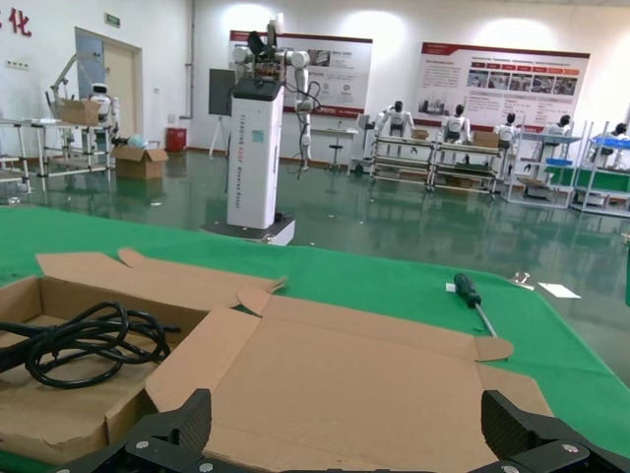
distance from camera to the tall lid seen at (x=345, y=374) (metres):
0.39
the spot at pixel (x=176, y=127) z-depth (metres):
6.69
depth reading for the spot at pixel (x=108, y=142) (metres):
5.09
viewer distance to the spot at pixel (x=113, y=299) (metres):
0.48
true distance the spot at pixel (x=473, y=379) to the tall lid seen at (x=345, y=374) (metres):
0.14
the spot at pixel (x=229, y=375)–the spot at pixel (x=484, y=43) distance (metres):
6.83
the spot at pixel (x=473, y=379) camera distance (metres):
0.41
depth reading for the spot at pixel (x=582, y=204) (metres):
5.40
